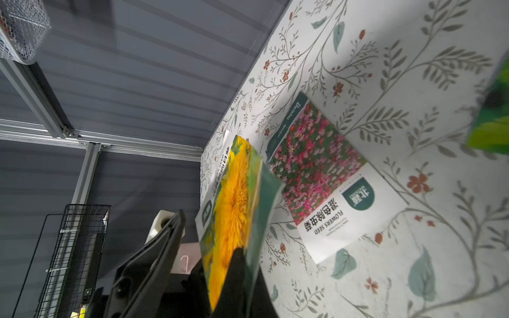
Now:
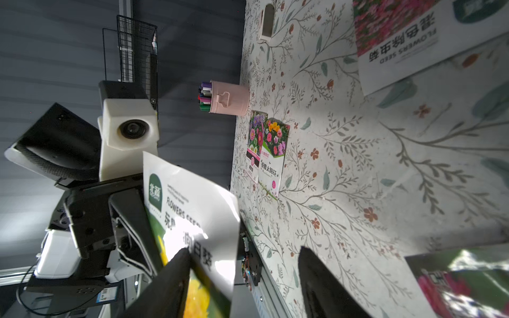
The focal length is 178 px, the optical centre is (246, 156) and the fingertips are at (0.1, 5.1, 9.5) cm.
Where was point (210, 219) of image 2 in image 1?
out of view
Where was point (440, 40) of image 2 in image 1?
[349, 220]
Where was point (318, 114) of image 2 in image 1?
[282, 281]
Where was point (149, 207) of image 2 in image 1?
out of view
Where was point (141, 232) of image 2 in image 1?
out of view
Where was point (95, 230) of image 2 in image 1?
out of view
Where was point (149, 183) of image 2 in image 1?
out of view
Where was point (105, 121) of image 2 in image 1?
out of view
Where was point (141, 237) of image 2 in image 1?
out of view
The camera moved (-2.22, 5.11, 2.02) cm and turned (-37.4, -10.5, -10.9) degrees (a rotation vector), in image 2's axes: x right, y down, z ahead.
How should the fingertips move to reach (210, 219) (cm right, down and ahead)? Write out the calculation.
Same point in image 1: out of view, so can't triangulate
Depth by eye ≈ 7.8 cm
Right of the camera ≈ -1.6 cm
Down from the camera ≈ 2.6 cm
From the fingertips = (right, down, depth) - fingertips = (-1.6, 2.6, 7.8) - (0.1, 5.1, 9.5) = (-1.7, -2.5, -1.7) cm
If I closed now, would that point be between the fingertips? no
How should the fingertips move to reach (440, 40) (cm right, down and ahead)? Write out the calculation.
Same point in image 1: (349, 220)
Lens distortion: small, but non-square pixels can throw off triangulation
Depth by eye ≈ 13.8 cm
Right of the camera ≈ 15.1 cm
Down from the camera ≈ -8.4 cm
From the fingertips = (right, down, depth) - fingertips = (15.1, -8.4, 13.8) - (0.1, 5.1, 9.5) = (15.0, -13.5, 4.3) cm
If I closed now, would that point be between the fingertips? no
